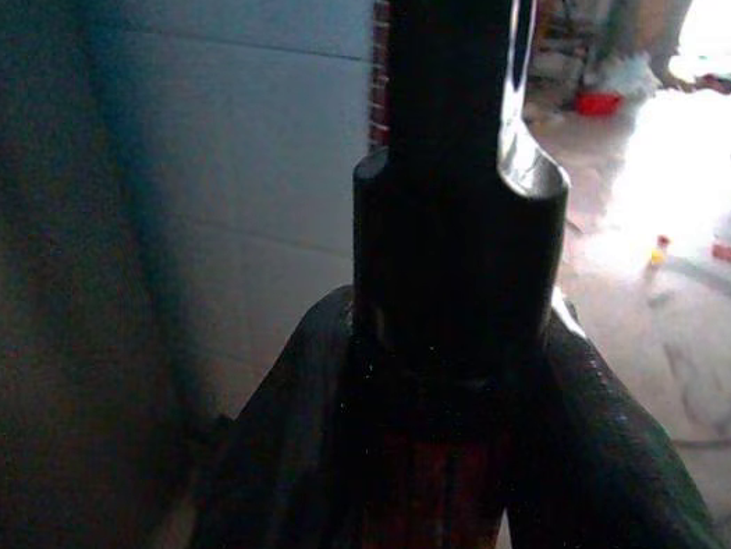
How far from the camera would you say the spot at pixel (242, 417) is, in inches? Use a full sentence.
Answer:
In camera coordinates, the spot at pixel (242, 417) has a depth of 2.8 in.
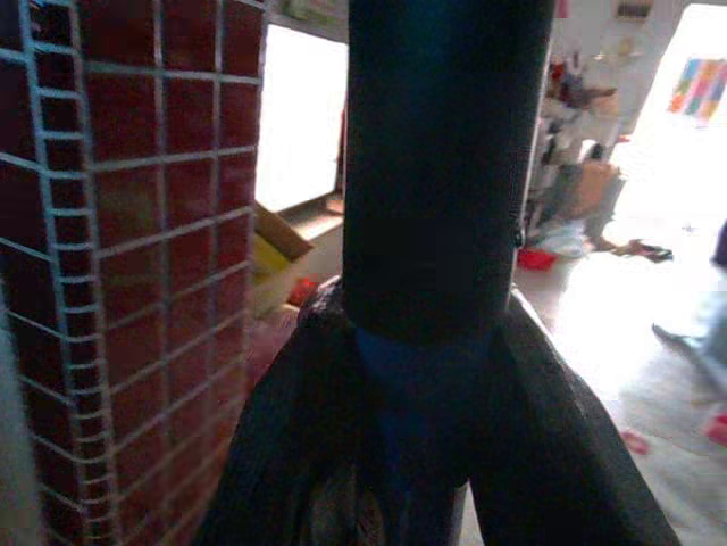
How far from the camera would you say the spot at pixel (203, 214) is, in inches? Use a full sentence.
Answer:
In camera coordinates, the spot at pixel (203, 214) has a depth of 12.8 in.
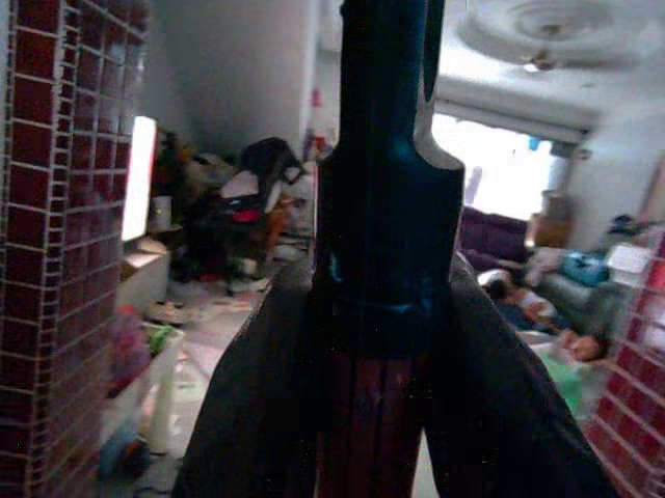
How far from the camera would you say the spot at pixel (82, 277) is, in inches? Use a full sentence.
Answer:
In camera coordinates, the spot at pixel (82, 277) has a depth of 23.9 in.
